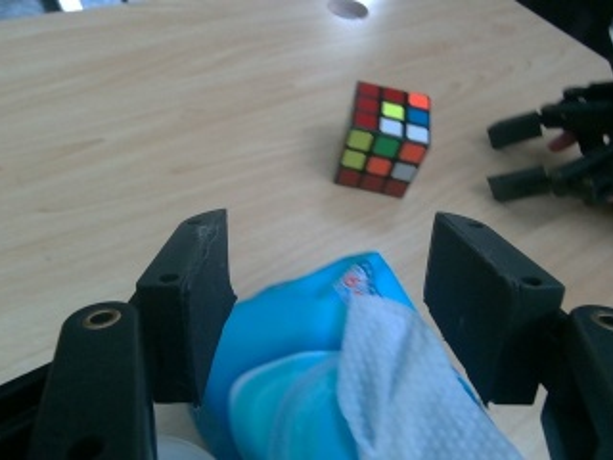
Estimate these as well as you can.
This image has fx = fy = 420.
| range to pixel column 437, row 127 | 38.4 centimetres |
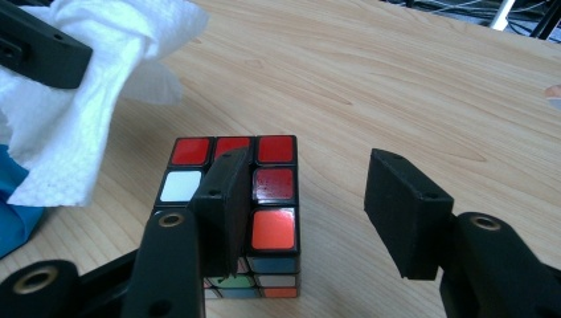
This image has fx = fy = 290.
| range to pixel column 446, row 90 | 23.2 centimetres |
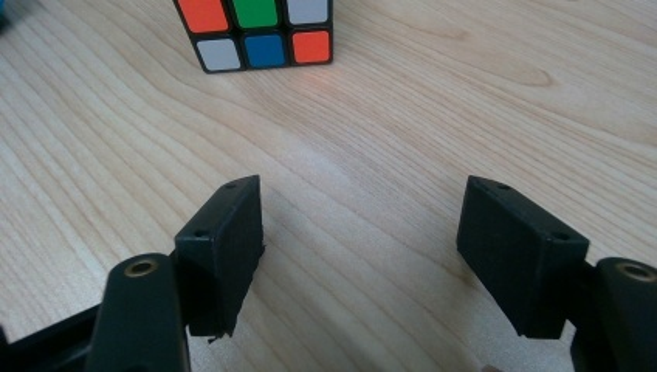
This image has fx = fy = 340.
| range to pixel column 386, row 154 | 12.2 centimetres |
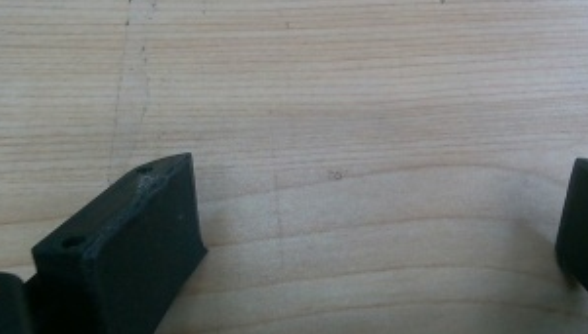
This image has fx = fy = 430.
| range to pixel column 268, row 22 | 13.2 centimetres |
